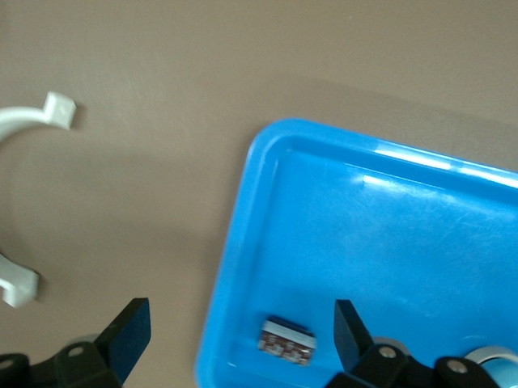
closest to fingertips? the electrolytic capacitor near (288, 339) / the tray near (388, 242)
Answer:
The hand is nearer to either the electrolytic capacitor near (288, 339) or the tray near (388, 242), and that one is the electrolytic capacitor.
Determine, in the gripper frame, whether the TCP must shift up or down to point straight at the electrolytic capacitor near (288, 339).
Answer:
For pointing at the electrolytic capacitor near (288, 339), the required vertical shift in the gripper's own frame is down.
